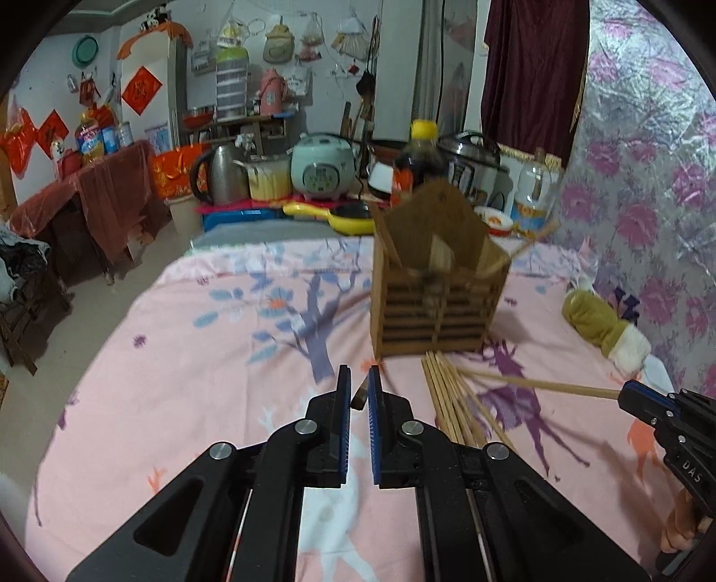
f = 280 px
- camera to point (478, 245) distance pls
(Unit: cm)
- Maybe 31.5 cm.
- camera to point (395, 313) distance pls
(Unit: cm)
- Maybe 29.2 cm.
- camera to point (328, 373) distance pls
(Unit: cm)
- Maybe 29.7 cm.
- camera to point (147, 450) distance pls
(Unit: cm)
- Maybe 18.5 cm.
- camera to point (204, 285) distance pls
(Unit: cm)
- Maybe 43.4 cm.
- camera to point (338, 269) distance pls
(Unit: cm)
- Maybe 48.5 cm.
